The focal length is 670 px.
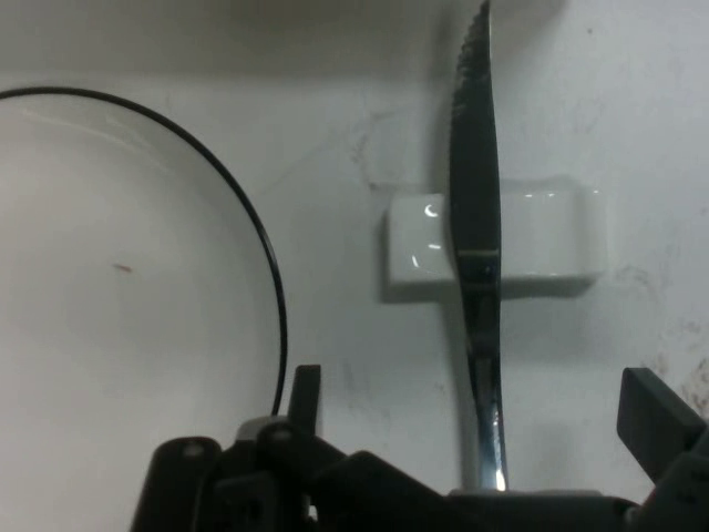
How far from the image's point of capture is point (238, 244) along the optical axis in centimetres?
24.3

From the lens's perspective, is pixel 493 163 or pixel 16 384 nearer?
pixel 493 163

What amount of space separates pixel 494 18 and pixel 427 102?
0.040 metres

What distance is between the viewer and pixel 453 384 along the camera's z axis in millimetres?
233

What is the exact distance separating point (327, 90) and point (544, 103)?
3.12 inches

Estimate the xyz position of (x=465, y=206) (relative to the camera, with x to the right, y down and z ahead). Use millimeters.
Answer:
(36, -19, 219)

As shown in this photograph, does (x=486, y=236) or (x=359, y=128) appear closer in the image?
(x=486, y=236)

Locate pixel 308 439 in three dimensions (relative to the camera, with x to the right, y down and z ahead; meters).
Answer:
(-0.009, 0.033, 0.125)

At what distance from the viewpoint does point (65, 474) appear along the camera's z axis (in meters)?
0.241

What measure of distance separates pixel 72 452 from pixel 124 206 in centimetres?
9.1

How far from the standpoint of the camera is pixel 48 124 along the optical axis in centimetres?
24.9

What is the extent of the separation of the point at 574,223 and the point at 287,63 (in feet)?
0.396

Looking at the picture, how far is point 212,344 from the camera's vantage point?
242 mm

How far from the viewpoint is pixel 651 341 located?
0.229 meters

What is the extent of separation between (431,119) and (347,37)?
45 mm

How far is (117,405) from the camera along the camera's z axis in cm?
24.3

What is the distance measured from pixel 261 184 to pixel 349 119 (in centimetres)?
4.1

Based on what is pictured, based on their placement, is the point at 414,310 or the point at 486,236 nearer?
the point at 486,236

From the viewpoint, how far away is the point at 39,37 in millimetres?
266

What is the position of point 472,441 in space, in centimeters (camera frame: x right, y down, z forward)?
(4.0, 6.1, 23.1)

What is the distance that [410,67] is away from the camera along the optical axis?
0.249 meters
